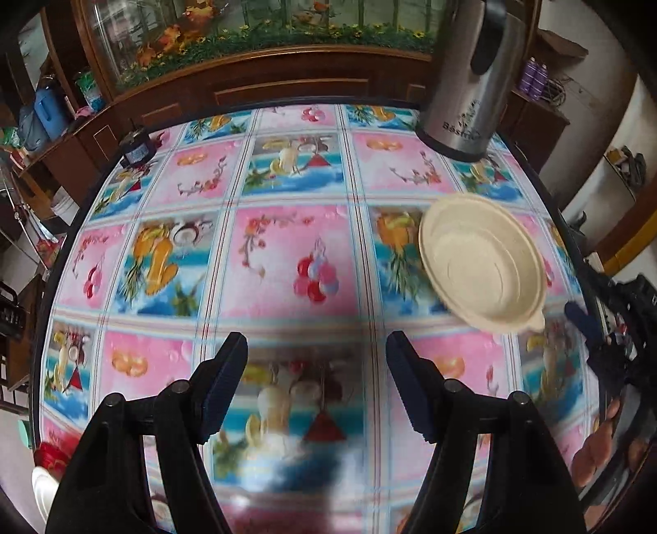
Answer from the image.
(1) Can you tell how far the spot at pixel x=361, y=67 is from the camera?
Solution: 78 cm
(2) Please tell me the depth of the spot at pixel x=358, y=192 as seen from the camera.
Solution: 28 cm
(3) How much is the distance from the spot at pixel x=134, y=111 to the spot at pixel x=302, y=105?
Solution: 107 cm
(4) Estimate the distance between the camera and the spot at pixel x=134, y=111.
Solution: 81 cm
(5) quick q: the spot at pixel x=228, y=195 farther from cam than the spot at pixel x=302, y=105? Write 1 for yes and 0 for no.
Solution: 0
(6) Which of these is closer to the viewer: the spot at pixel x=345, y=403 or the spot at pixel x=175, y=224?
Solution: the spot at pixel x=345, y=403
